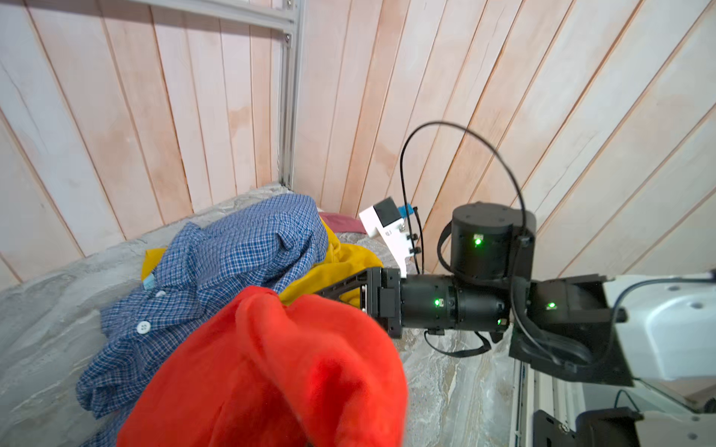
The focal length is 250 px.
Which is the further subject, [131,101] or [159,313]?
[131,101]

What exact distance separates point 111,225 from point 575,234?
0.876 metres

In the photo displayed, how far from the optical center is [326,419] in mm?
65

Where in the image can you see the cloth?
(270, 369)

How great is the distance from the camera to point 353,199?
28.24 inches

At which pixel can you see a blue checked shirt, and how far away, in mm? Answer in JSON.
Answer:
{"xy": [231, 255], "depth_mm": 297}

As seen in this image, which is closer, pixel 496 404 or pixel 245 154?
pixel 496 404

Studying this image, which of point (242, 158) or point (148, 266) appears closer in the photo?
point (148, 266)

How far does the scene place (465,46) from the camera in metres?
0.466

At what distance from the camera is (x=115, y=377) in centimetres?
26.2

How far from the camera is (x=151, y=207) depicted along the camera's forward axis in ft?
1.666

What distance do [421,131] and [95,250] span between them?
0.674m

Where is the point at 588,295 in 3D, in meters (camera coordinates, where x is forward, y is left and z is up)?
(0.228, -0.204, -0.060)

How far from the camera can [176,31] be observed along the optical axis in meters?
0.431

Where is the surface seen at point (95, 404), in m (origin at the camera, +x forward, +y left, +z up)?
(0.256, 0.281, -0.181)

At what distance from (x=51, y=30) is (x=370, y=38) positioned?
491 millimetres

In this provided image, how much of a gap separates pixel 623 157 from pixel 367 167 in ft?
1.543

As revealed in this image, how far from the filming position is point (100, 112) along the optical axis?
1.287 feet

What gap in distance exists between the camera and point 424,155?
1.890 feet
